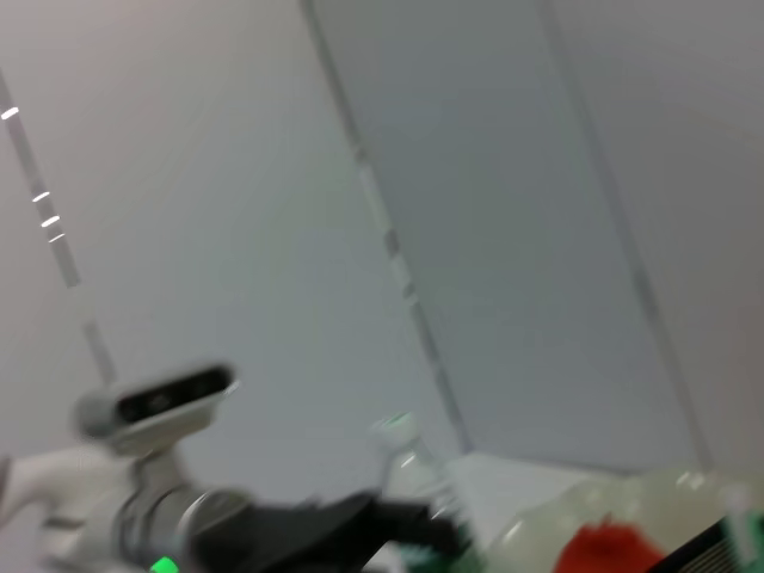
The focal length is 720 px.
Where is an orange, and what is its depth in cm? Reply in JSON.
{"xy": [609, 550], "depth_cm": 47.7}
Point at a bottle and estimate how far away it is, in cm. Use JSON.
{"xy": [406, 448], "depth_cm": 51.7}
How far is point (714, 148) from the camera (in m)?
0.56
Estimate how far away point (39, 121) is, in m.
0.86
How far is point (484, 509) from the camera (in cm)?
79.5
